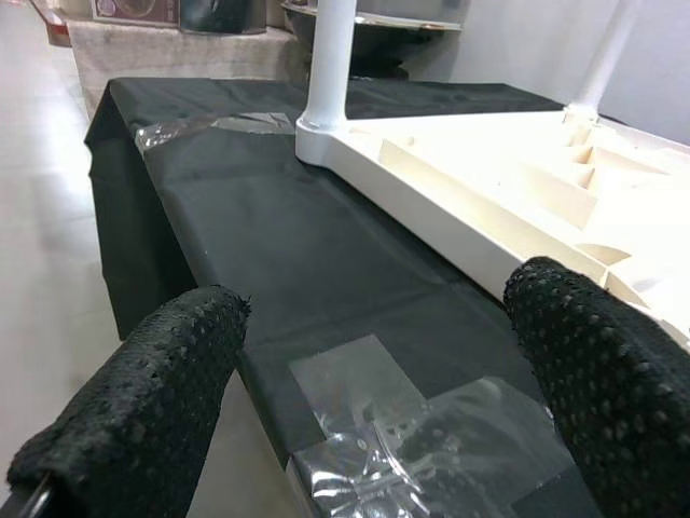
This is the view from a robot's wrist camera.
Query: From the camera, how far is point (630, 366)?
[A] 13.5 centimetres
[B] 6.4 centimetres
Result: [B] 6.4 centimetres
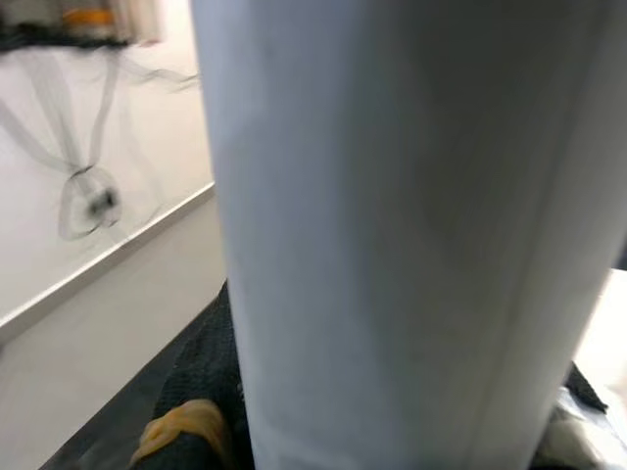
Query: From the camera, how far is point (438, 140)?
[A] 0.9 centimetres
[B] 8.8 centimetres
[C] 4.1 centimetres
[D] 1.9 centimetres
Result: [C] 4.1 centimetres
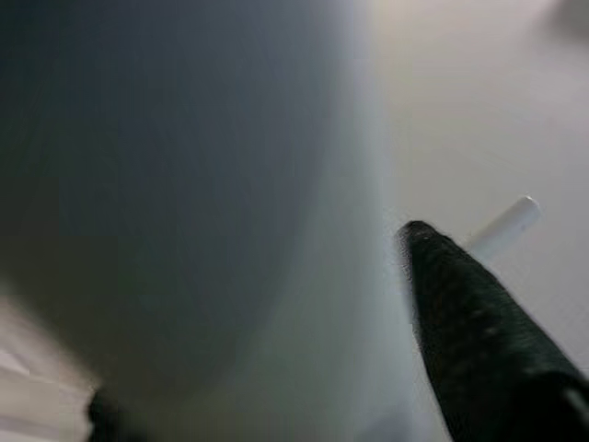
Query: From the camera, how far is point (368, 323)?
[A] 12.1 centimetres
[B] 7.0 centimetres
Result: [B] 7.0 centimetres
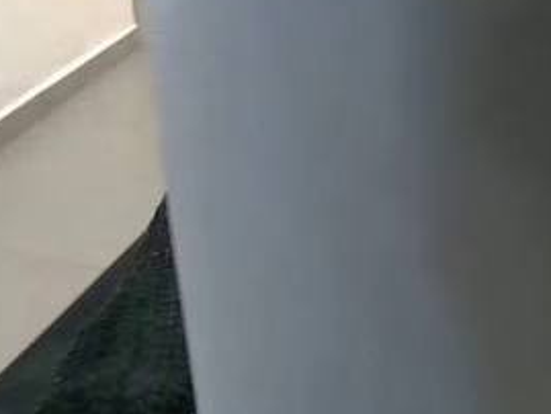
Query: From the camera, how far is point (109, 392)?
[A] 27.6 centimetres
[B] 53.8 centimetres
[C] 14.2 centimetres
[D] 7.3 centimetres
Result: [D] 7.3 centimetres
